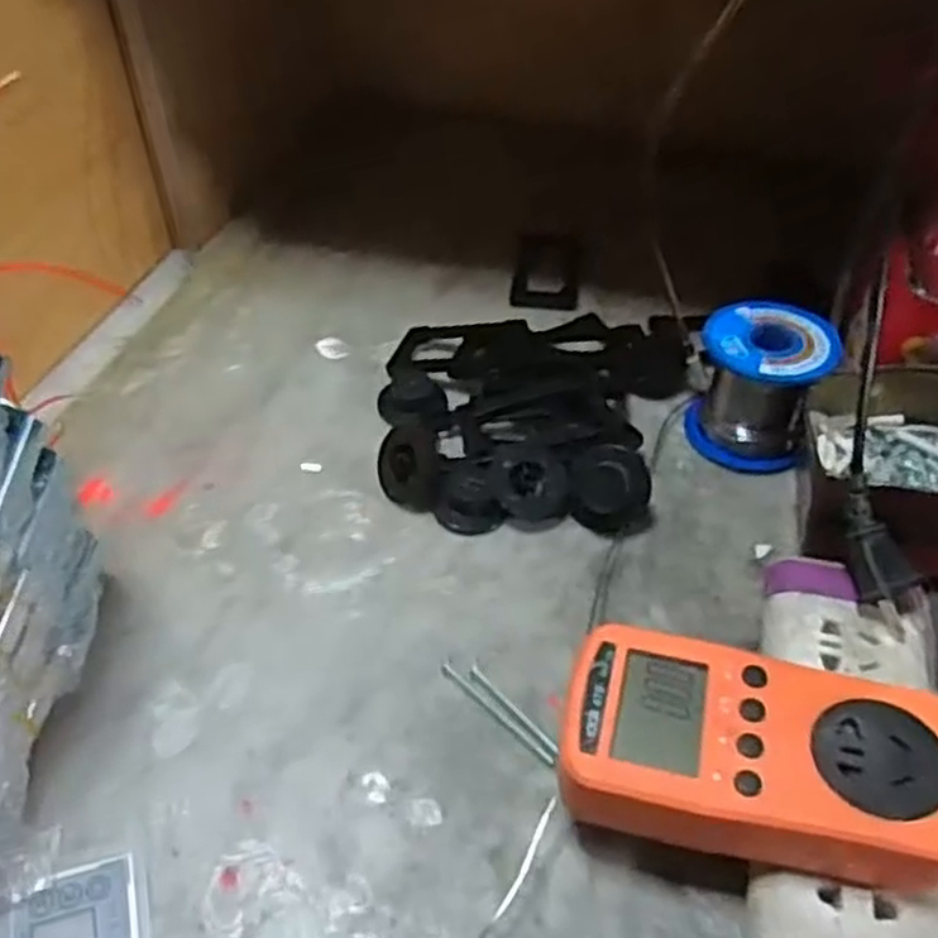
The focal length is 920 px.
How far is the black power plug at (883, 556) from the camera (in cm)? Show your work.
Edges: (849, 488), (917, 606)
Actual span ≈ 5.6 cm
Span in pixels = √((917 − 849)² + (606 − 488)²) = 136 px
Distance = focal length × actual span ÷ span in pixels = 920 × 5.6 ÷ 136 = 37.9 cm
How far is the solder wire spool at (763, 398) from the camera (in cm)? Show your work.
Edges: (761, 300), (761, 474)
Actual span ≈ 8.9 cm
Span in pixels = 474 − 300 = 174 px
Distance = focal length × actual span ÷ span in pixels = 920 × 8.9 ÷ 174 = 47.1 cm
